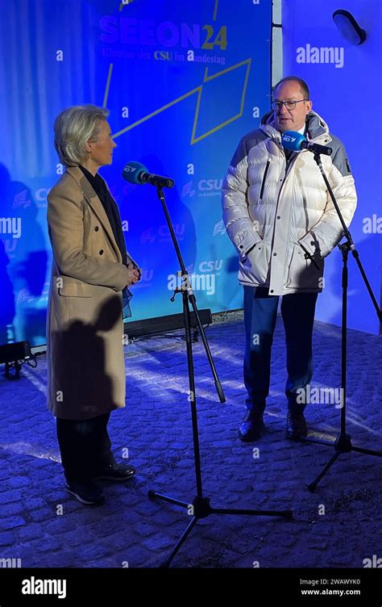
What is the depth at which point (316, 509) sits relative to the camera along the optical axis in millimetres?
3873

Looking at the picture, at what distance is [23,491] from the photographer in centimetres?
415

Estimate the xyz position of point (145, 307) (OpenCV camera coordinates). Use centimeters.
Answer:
(-51, 5, 786)

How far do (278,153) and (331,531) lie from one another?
232 cm

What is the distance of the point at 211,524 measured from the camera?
3.73m

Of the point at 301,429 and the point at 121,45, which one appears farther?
the point at 121,45

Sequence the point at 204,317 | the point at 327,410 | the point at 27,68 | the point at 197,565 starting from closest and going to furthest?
1. the point at 197,565
2. the point at 327,410
3. the point at 27,68
4. the point at 204,317

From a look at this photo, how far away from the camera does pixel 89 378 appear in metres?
3.81

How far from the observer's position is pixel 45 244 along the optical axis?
6.93 m

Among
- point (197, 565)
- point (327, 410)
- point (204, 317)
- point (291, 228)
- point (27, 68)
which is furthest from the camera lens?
point (204, 317)

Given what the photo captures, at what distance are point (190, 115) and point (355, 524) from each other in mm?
5414

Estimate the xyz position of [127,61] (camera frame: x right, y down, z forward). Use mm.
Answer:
(-665, -2538, 7309)

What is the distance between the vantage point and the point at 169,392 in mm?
5953

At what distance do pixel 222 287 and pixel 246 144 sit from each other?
3970mm

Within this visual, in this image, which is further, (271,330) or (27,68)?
(27,68)

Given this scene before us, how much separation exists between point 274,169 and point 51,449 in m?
2.43

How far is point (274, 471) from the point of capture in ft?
14.3

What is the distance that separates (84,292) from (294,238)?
5.06ft

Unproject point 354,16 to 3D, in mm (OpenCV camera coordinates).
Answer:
(1739, -3053, 7406)

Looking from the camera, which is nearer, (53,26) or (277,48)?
(53,26)

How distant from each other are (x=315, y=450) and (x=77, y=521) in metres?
1.73

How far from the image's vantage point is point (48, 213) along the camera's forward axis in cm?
360

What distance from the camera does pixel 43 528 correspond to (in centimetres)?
372
